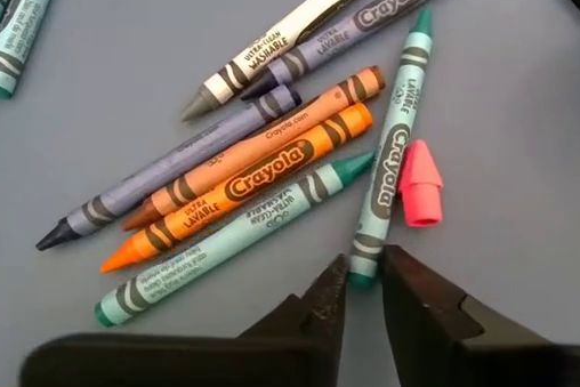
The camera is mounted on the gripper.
When the small pink eraser cap at (420,182) is spotted after the teal crayon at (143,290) during a straight side-to-side glance across the photo, toward which side, left or right, is the glance moving? right
Sorting the teal crayon and the small pink eraser cap at (420,182) by pixel row counted from the top, smallest first, which ends up first in the list: the small pink eraser cap at (420,182) or the teal crayon? the small pink eraser cap
If the small pink eraser cap at (420,182) started tipping sideways toward the teal crayon, which side of the small pink eraser cap at (420,182), left or right as the camera sees it, would need a brace? left
Ranked by vertical place in the image, with rank 1 nearest the top edge, which of the small pink eraser cap at (420,182) or the teal crayon has the higher-numbered rank? the teal crayon
